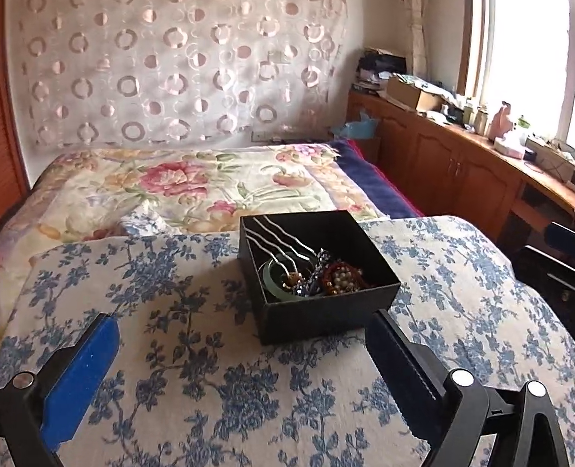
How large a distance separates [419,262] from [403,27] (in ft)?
7.511

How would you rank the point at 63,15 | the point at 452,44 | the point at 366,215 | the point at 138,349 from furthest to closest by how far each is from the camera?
the point at 452,44
the point at 63,15
the point at 366,215
the point at 138,349

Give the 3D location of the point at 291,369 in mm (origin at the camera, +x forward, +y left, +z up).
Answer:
(246, -6, -115)

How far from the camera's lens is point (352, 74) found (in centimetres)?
211.3

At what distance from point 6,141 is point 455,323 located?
1.405 metres

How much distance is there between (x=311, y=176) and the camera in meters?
1.264

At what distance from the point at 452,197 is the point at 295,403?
1552 millimetres

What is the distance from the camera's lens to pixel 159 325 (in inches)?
10.30

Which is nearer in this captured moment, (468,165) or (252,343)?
(252,343)

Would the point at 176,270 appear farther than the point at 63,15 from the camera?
No

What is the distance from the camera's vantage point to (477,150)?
1258 mm

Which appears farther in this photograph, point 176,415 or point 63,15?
point 63,15

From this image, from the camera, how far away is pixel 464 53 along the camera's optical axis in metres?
1.520

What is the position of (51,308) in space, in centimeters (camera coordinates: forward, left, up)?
(24.5, 24.3, -8.2)

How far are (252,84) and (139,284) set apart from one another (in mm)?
1962

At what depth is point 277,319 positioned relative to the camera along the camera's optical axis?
241 mm

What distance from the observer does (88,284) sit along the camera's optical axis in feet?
0.933

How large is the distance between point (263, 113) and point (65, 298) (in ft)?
6.682

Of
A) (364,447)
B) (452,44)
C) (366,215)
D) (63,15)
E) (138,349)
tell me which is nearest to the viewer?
(364,447)

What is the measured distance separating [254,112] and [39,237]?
1.732 meters

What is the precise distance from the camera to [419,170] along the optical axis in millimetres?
1670

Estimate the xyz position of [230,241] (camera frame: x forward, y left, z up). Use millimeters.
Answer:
(378, 70, -10)

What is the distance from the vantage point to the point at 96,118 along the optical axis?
5.477 feet
